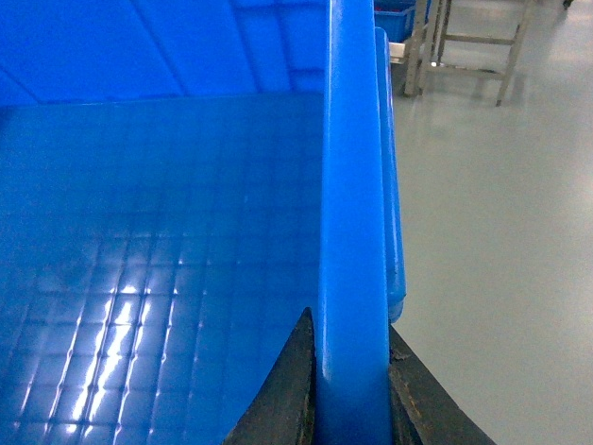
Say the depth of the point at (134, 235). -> around 0.289 meters
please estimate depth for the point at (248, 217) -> around 0.281 meters
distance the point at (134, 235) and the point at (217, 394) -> around 0.132 meters
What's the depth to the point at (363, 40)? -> around 0.120 meters
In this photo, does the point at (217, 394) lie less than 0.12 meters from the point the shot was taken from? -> no
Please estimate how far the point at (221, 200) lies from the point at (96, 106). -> around 0.153 meters
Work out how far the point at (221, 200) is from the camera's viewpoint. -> around 0.289 meters
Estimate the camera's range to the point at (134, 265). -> around 0.278 meters
